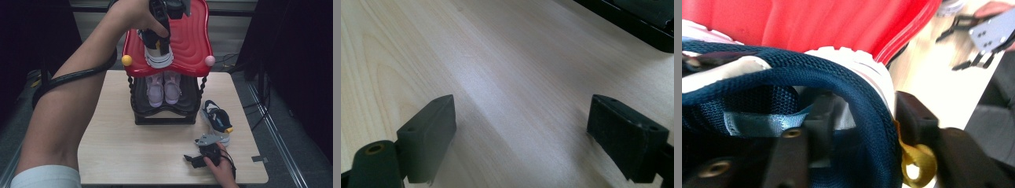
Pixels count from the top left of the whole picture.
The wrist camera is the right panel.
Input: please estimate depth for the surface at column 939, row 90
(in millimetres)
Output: 447 millimetres
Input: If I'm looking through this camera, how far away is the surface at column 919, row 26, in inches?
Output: 6 inches
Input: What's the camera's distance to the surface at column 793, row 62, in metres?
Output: 0.08 metres
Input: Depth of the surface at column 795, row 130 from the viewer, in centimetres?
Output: 7 centimetres
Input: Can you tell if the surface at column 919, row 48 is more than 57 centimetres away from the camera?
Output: no
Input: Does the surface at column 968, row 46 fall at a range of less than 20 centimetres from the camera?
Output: no
